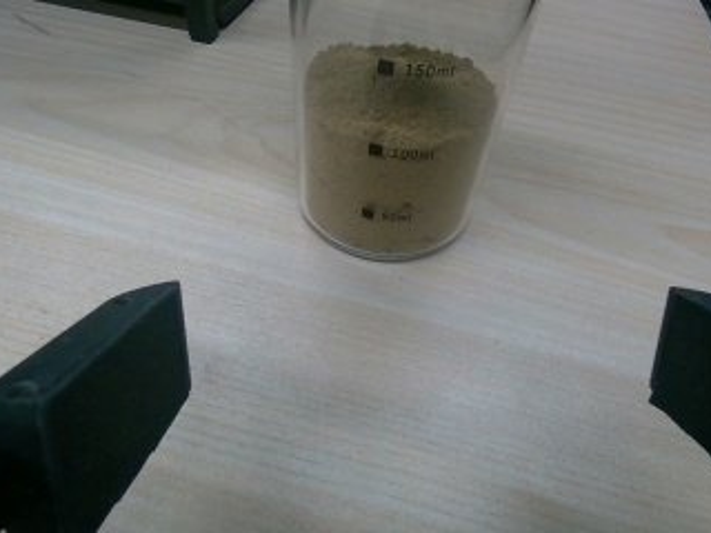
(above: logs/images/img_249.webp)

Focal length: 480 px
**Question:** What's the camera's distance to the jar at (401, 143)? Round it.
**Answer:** 12 cm

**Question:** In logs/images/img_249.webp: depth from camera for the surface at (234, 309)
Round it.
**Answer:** 14 cm

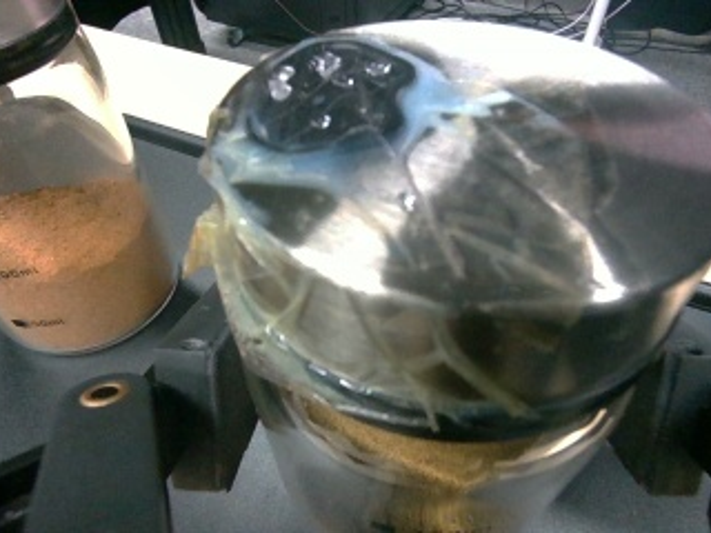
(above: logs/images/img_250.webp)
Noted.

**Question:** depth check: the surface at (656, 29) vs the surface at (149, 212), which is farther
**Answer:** the surface at (656, 29)

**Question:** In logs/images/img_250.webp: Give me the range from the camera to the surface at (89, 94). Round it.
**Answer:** 12 cm

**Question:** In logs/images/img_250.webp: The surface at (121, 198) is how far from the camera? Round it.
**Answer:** 14 cm

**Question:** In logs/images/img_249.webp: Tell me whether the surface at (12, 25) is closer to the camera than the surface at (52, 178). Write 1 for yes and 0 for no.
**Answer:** 0

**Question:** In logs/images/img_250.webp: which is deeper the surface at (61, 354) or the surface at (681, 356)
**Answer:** the surface at (61, 354)

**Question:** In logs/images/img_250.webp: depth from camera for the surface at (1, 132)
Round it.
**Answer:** 11 cm

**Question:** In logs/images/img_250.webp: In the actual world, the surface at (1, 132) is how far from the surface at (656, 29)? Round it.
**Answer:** 212 cm

